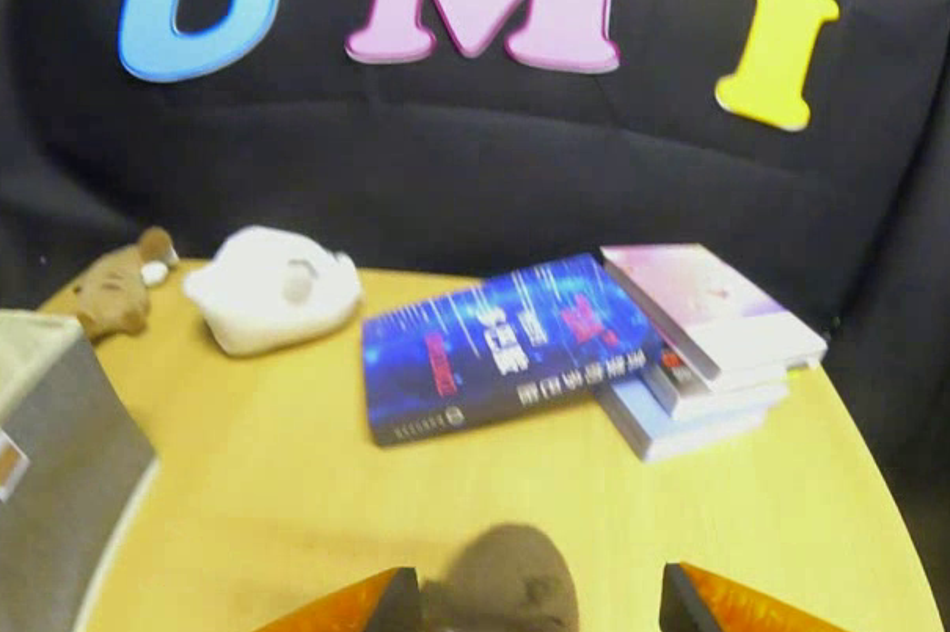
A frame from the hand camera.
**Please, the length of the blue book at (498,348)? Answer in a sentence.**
That's around 268 mm.

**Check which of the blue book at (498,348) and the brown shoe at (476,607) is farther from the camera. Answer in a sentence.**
The blue book, it's more distant.

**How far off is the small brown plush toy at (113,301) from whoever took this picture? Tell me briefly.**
About 482 mm.

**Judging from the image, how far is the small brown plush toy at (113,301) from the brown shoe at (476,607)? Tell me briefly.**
Best guess: 617 mm.

